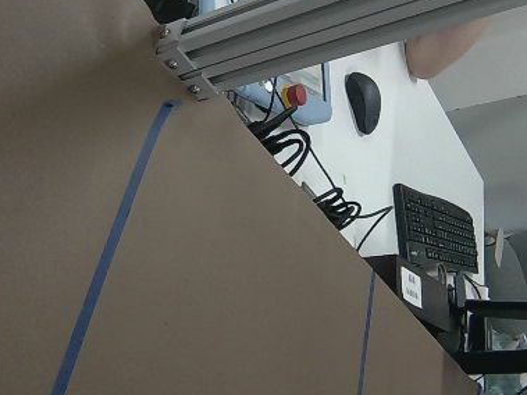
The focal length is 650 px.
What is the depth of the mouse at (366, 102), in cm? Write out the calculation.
Physical size ≈ 10.1 cm
Opposite edges: (357, 73), (374, 128)
Apparent size = √((374 - 357)² + (128 - 73)²) = 58 px
Depth = focal length × physical size / apparent size = 650 × 10.1 / 58 = 113.2 cm
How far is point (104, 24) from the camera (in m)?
0.483
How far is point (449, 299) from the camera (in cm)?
122.2
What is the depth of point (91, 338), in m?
0.421
